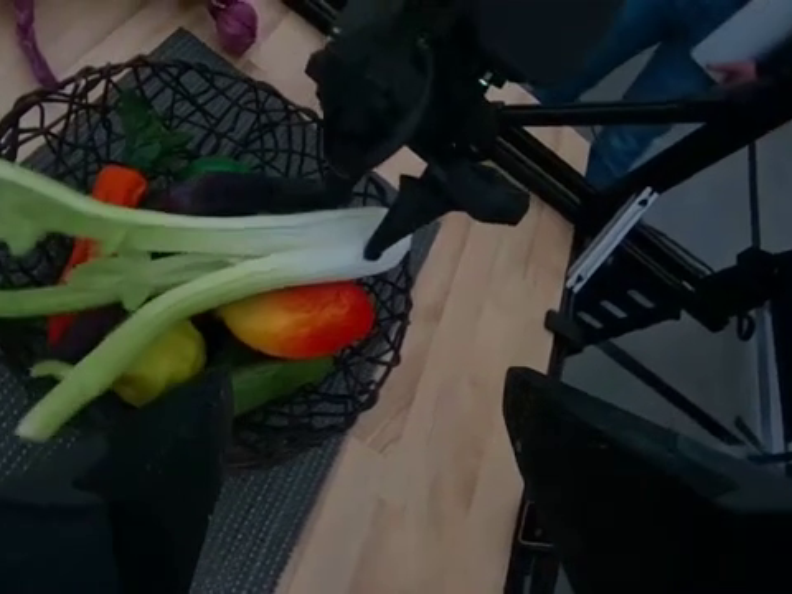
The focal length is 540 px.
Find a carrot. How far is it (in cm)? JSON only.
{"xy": [117, 190], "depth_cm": 39.4}
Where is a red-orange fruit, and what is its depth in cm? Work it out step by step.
Pixel: (304, 319)
Opposite edges: (292, 287), (301, 359)
Size in pixels = √((301 - 292)² + (359 - 287)²) = 73 px
Physical size ≈ 5.1 cm
Depth = focal length · physical size / size in pixels = 540 · 5.1 / 73 = 37.7 cm
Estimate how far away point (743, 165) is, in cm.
318.5
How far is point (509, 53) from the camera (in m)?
0.252
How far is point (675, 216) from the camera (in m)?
2.625
